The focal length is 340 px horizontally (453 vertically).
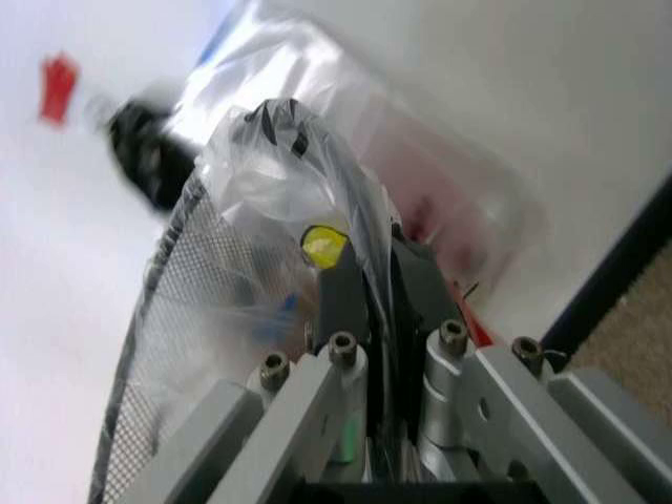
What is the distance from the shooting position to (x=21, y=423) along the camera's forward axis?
53.8 centimetres

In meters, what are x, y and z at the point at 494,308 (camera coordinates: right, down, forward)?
(0.212, 0.054, 0.449)

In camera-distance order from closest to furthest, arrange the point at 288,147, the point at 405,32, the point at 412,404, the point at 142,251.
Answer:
the point at 412,404, the point at 288,147, the point at 405,32, the point at 142,251

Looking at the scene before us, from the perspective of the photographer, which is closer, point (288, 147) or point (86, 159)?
point (288, 147)

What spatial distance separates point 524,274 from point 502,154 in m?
0.130

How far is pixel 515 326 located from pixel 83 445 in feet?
2.260

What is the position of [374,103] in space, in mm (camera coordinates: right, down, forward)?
(35, -99, 298)

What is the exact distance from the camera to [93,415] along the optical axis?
532 mm

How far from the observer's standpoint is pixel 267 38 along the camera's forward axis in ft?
0.929

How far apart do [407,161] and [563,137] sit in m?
0.187

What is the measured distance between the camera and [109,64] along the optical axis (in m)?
0.342

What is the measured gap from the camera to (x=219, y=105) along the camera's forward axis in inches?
12.46

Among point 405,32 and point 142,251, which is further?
point 142,251

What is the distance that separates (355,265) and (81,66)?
1.231ft

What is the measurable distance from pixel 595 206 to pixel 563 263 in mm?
61

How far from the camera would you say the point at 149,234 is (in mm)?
414

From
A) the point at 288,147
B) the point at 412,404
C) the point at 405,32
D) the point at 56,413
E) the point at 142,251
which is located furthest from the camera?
the point at 56,413

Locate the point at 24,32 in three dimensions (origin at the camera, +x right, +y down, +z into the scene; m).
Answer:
(-0.305, -0.164, 0.334)

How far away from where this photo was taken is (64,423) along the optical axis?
540mm

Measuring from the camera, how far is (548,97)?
0.351 metres

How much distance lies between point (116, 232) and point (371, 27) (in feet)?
1.131

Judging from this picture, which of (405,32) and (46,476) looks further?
(46,476)

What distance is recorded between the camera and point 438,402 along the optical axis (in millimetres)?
93
